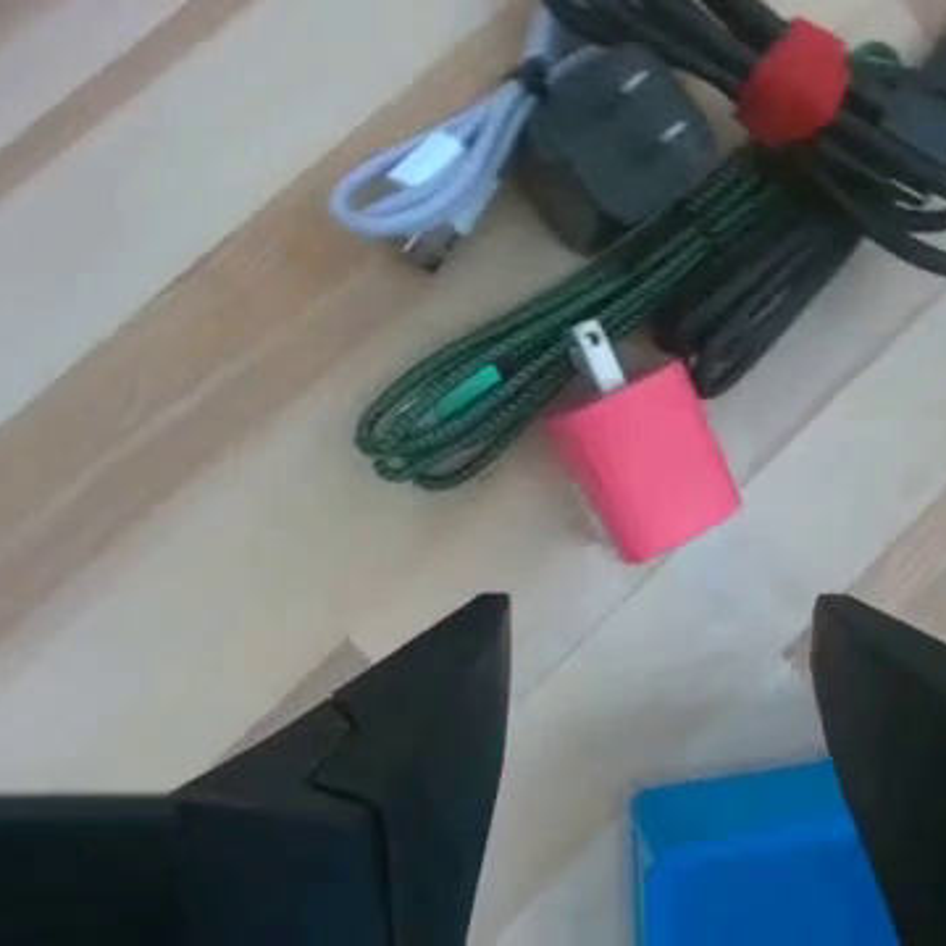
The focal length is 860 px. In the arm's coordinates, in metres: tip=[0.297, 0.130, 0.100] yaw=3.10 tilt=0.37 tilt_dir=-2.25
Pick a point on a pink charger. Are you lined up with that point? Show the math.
Pink charger: pixel (642, 458)
Where the gripper would land: (523, 525)
Offset right in the picture ≈ 0.021 m
Offset up in the picture ≈ 0.018 m
Picture right, in the arm's axes = (cos(yaw), sin(yaw)) = (cos(3.10), sin(3.10)) = (-0.999, 0.042)
Picture up, in the arm's axes = (-sin(yaw), cos(yaw)) = (-0.042, -0.999)
Move = offset right * picture right + offset up * picture up = 0.021 * (-0.999, 0.042) + 0.018 * (-0.042, -0.999) = (-0.022, -0.017) m
Goal = tip + move = (0.297, 0.130) + (-0.022, -0.017) = (0.275, 0.113) m
Length of the move = sqrt((-0.022)^2 + (-0.017)^2) = 0.028 m
Lined up (within 0.02 m)? 0.028 >= 0.02, so no
